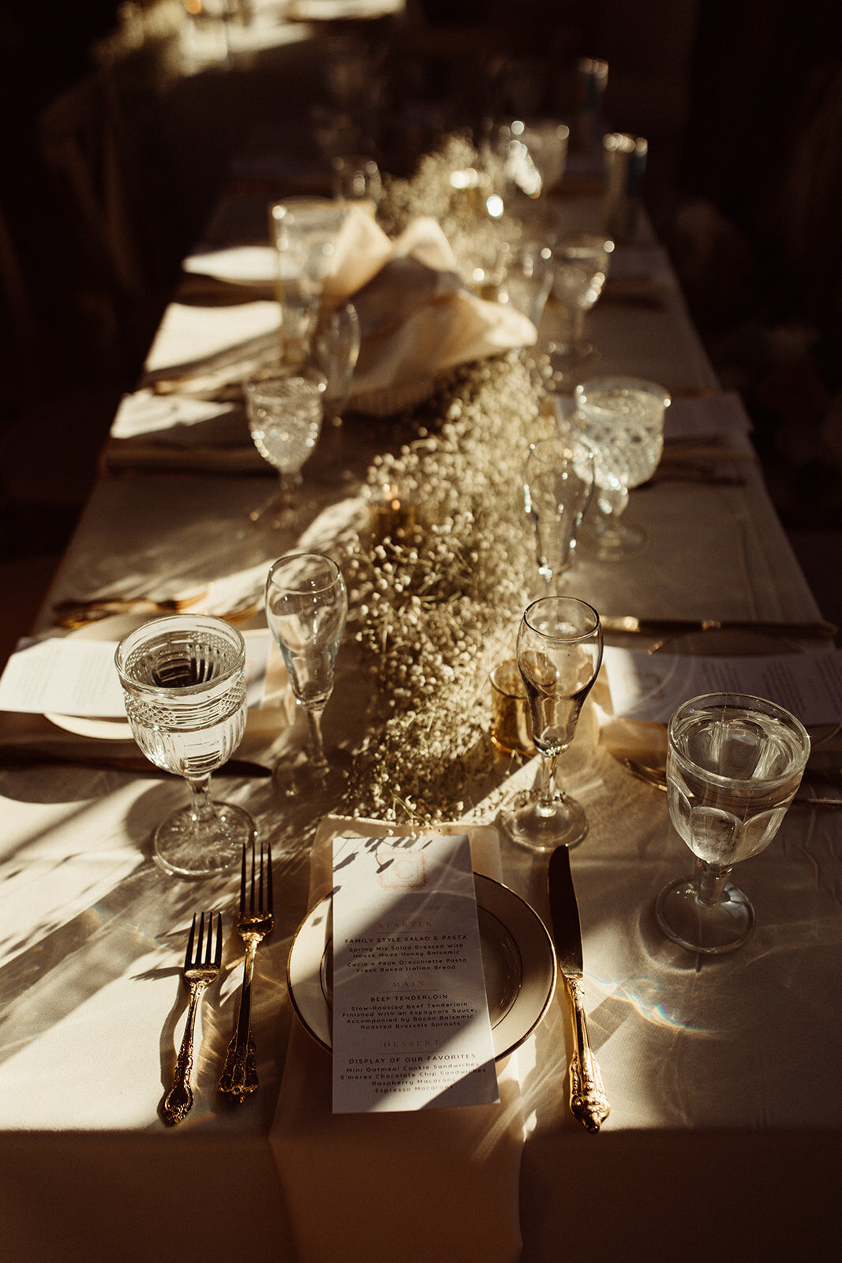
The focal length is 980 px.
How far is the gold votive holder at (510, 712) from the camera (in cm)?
118.6
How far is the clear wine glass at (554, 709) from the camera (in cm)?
105.6
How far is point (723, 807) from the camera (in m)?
0.991
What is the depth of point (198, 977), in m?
0.937
